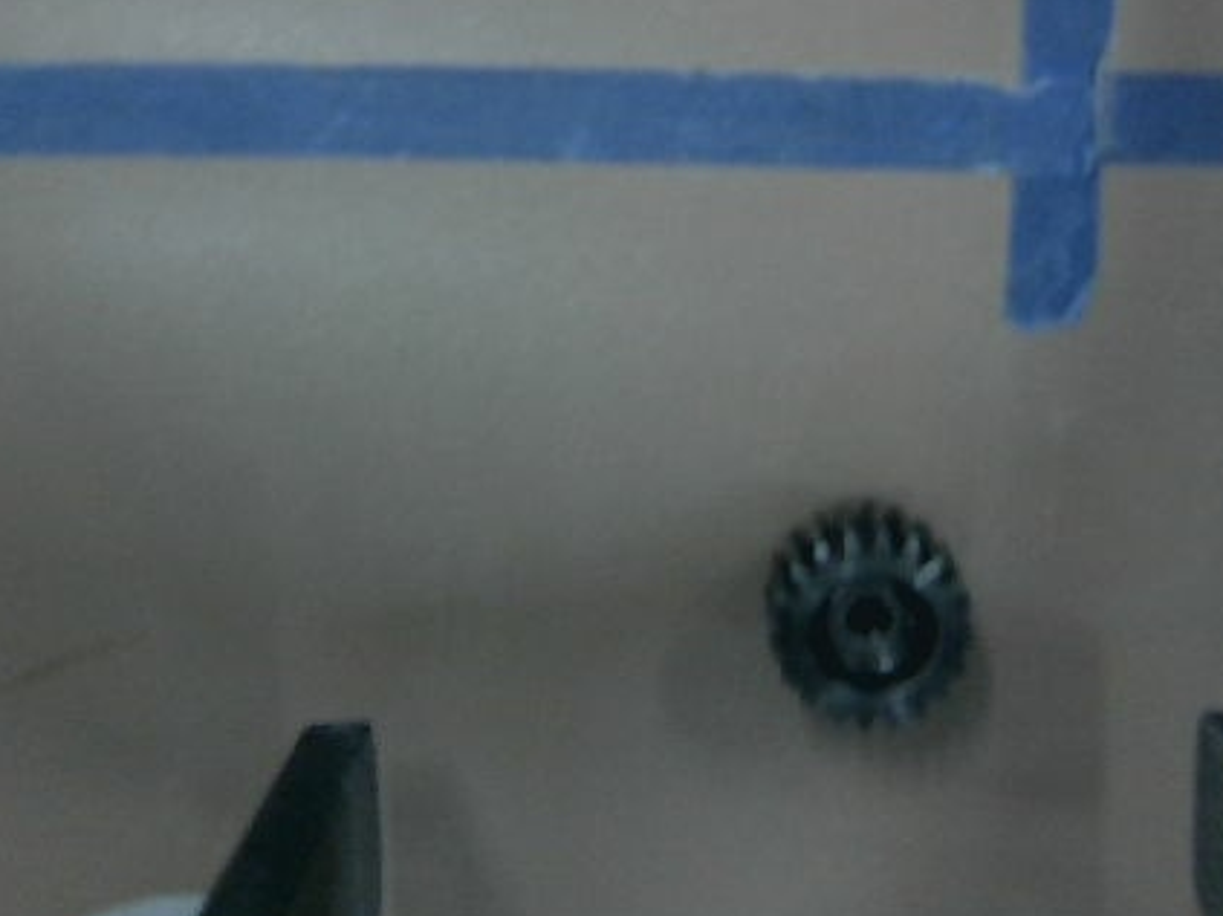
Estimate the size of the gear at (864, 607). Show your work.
True span ≈ 2.4 cm
Opposite edges: (833, 512), (903, 723)
Apparent span = sqrt((903 - 833)^2 + (723 - 512)^2) = 222 px
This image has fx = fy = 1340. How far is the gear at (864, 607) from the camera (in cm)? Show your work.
Depth = focal length * true span / apparent span = 1340 * 2.4 / 222 = 14.5 cm
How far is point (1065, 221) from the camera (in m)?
0.147
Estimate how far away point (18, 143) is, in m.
0.146
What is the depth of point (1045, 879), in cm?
15.7
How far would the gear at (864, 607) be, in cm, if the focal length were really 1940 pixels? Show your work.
Depth = focal length * true span / apparent span = 1940 * 2.4 / 222 = 21.0 cm
